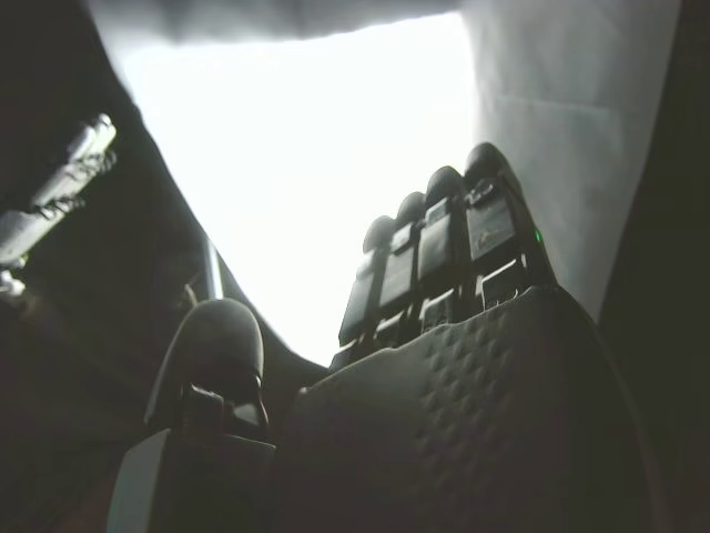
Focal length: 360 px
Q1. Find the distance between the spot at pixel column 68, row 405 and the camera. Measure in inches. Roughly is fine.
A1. Depth: 30 inches.

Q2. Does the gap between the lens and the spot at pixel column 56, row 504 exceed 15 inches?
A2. Yes.

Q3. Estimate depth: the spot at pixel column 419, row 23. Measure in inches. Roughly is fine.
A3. Roughly 11 inches.

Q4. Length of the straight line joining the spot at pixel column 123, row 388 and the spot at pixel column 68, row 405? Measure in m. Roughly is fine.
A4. Roughly 0.11 metres.

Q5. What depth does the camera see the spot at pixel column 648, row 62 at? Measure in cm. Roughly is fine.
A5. Close to 22 centimetres.

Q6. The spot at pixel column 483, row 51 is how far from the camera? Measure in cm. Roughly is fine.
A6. Estimated at 27 centimetres.

